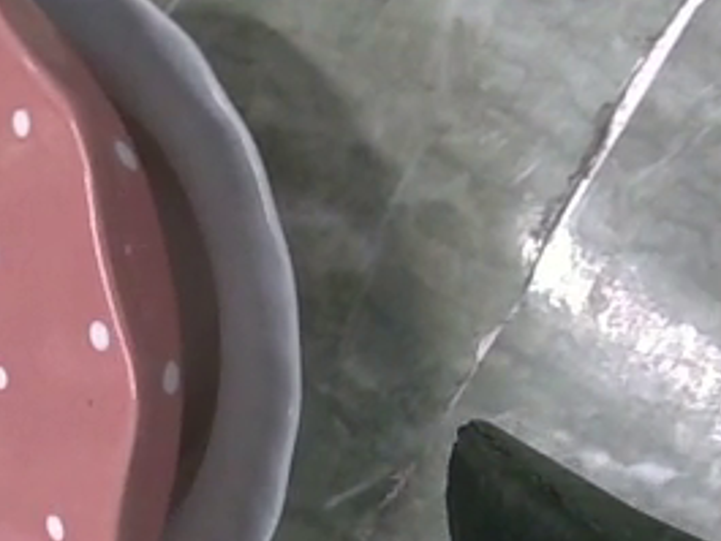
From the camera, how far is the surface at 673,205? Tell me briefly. The camera is 0.205 metres from the surface at 673,205.
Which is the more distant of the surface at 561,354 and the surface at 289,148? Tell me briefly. The surface at 289,148 sits farther back.
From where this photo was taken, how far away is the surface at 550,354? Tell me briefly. About 0.222 metres.
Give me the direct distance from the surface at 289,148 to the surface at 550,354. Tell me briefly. It's about 0.081 metres.
